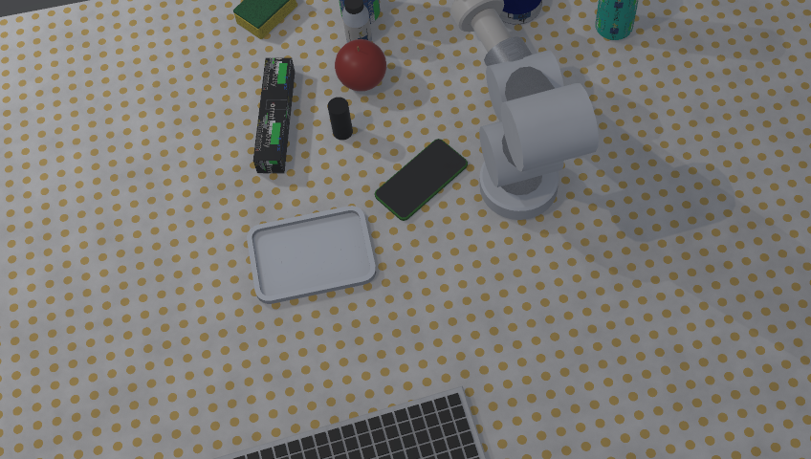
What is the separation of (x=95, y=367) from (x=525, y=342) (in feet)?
2.031

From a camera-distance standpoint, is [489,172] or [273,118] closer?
[489,172]

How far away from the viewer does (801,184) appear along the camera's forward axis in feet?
5.623

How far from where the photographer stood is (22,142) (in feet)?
6.000

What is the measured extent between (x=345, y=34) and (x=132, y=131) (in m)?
0.380

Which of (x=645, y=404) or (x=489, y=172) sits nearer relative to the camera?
(x=645, y=404)

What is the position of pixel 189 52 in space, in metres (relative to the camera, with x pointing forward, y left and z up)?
(1.896, 0.360, 0.296)

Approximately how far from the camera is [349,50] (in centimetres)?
178.7

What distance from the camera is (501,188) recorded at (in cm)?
169.8

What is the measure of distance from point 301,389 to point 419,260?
0.260 meters

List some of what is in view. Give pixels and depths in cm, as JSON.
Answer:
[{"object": "box", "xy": [274, 116], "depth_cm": 177.8}, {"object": "bottle", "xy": [356, 21], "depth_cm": 181.7}]

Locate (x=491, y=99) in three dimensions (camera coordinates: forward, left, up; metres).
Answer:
(1.796, -0.135, 0.205)

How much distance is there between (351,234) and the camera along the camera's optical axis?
171.2 cm

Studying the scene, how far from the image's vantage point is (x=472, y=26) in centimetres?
179.7

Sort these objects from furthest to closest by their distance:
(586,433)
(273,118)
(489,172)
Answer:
1. (273,118)
2. (489,172)
3. (586,433)

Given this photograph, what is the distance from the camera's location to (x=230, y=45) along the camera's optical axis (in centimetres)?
189.8

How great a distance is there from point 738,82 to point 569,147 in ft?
1.755

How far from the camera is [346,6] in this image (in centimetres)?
180.0
